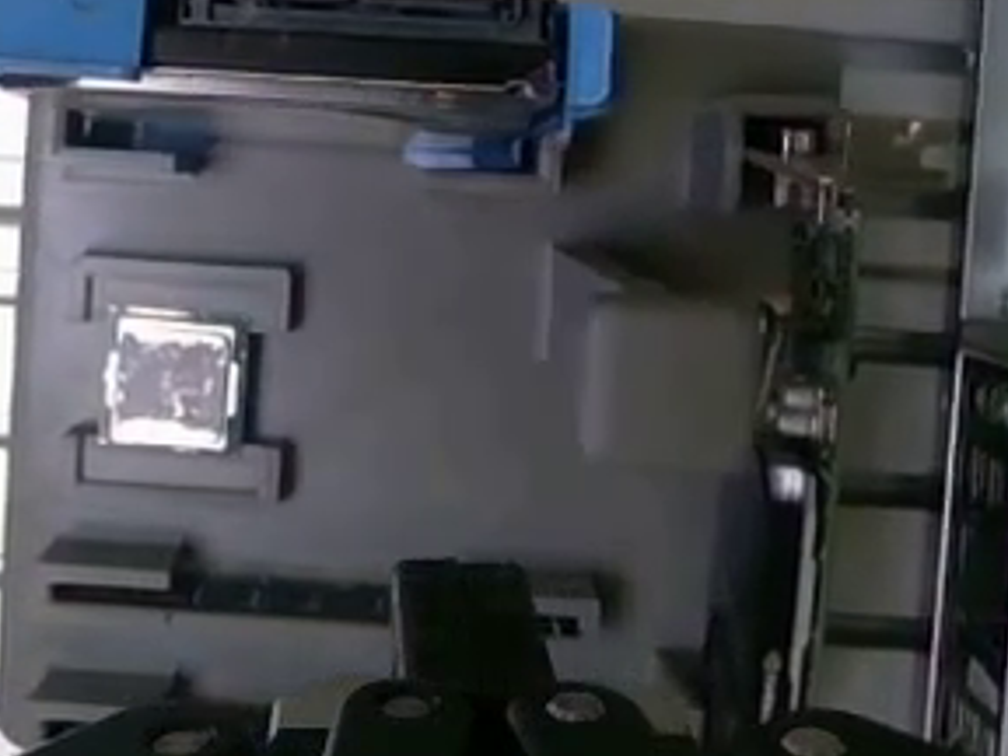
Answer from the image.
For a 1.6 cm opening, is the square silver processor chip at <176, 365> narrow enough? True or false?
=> False
